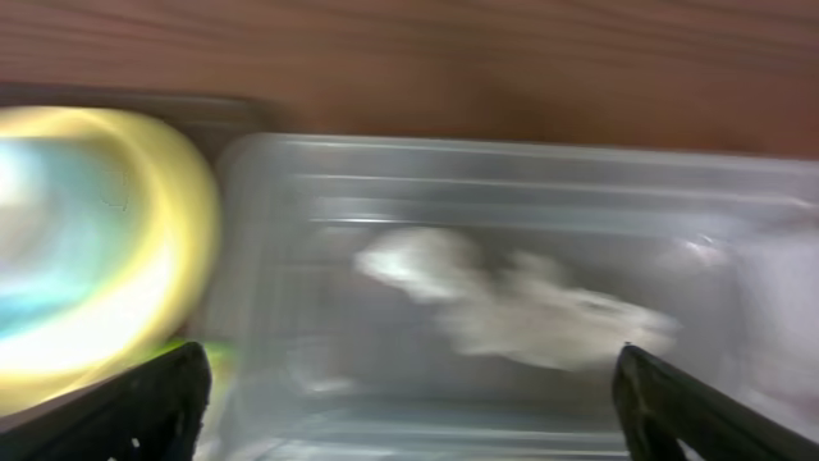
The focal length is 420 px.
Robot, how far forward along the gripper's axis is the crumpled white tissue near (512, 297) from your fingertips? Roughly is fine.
6in forward.
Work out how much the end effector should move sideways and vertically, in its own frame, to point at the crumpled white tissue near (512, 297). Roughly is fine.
Move the gripper 3in to the right and 3in down.
